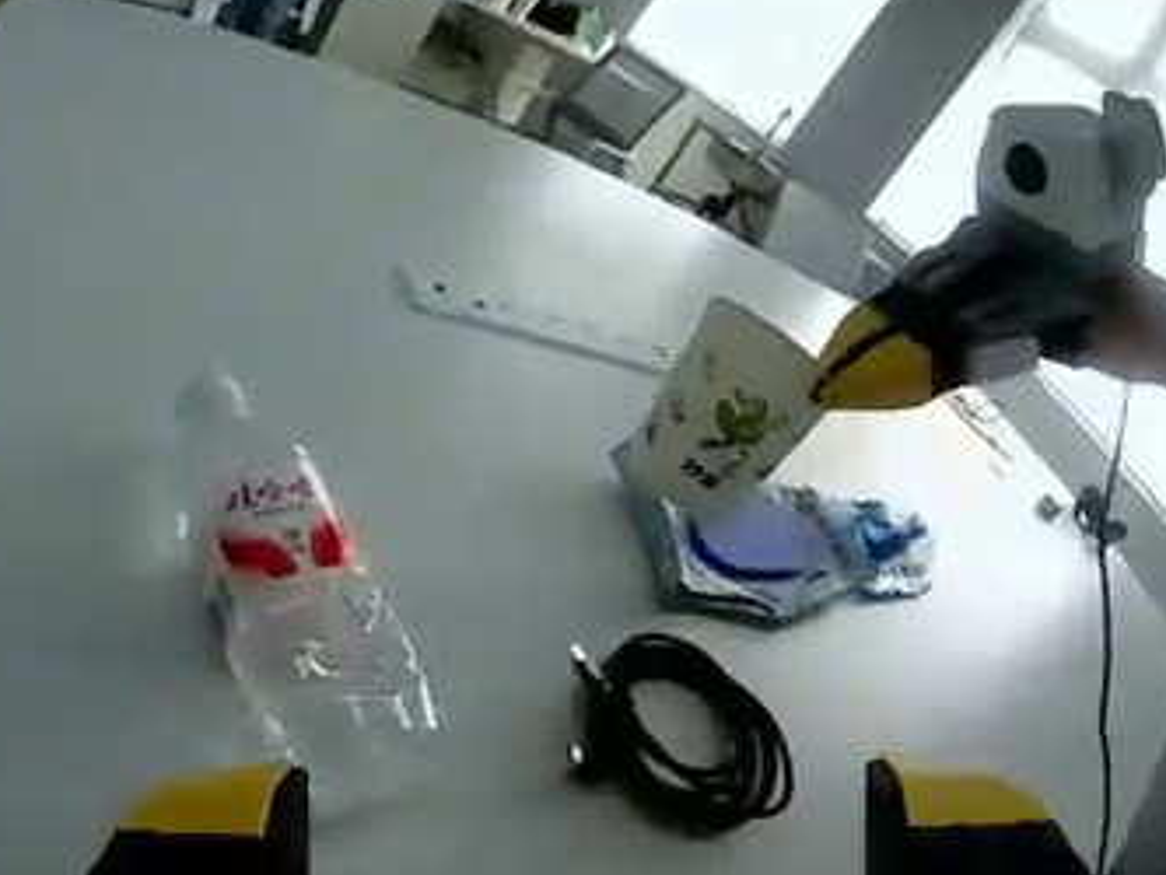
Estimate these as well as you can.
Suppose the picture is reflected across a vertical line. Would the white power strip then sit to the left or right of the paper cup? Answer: right
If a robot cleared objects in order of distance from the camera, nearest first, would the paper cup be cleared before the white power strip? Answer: yes
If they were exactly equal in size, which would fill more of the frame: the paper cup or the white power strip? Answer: the paper cup
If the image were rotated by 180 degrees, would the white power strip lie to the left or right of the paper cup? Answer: right
